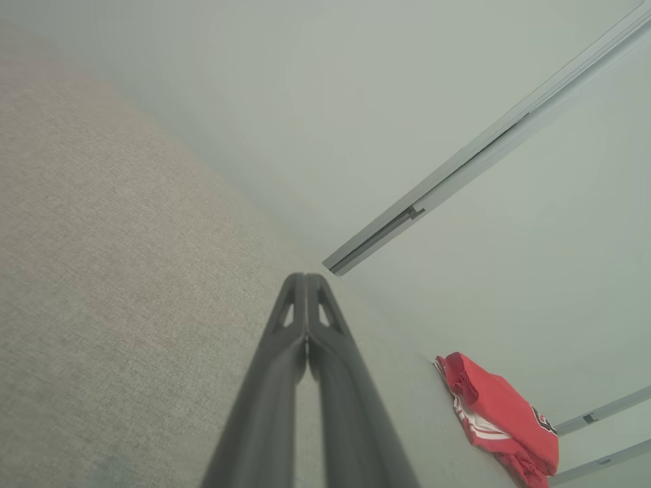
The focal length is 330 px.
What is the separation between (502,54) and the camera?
0.618 metres

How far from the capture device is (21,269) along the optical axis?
16.4cm

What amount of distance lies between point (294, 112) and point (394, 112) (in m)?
0.194

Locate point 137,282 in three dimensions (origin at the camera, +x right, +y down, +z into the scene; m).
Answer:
(-0.125, 0.025, 0.213)

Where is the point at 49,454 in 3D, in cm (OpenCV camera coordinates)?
(-11.9, 9.1, 12.9)

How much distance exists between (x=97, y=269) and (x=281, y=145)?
0.529m

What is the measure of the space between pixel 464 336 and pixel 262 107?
2.592 ft

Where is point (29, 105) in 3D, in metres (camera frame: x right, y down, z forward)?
(-0.232, -0.109, 0.246)

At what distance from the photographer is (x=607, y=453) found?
994 mm

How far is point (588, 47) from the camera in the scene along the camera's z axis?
612 mm

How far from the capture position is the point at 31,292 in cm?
16.1

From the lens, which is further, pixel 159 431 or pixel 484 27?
pixel 484 27

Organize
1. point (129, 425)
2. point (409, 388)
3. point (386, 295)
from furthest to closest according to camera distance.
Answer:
1. point (386, 295)
2. point (409, 388)
3. point (129, 425)

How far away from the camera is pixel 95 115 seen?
0.303 m

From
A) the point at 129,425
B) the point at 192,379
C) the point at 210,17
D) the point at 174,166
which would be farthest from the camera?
the point at 210,17

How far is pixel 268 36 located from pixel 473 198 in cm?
53.1

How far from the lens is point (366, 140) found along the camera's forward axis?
26.86 inches

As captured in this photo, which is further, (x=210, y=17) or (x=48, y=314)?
(x=210, y=17)

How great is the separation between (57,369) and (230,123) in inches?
23.19

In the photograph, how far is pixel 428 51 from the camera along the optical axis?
61.2 centimetres

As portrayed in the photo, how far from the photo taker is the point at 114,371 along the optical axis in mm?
168

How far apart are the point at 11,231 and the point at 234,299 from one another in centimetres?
15.2

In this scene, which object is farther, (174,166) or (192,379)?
(174,166)
